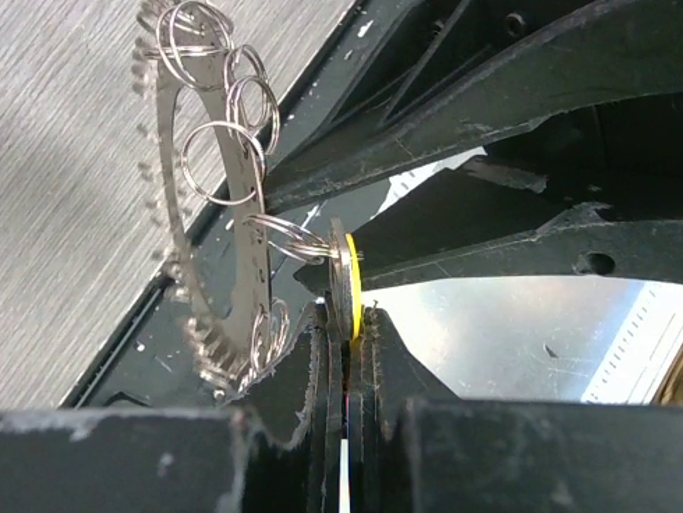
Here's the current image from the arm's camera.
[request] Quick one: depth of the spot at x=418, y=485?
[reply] 3.4 cm
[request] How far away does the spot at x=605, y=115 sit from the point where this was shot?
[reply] 13.7 cm
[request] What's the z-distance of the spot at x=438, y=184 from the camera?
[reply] 17.0 cm
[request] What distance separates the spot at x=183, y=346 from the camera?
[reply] 39.8 cm
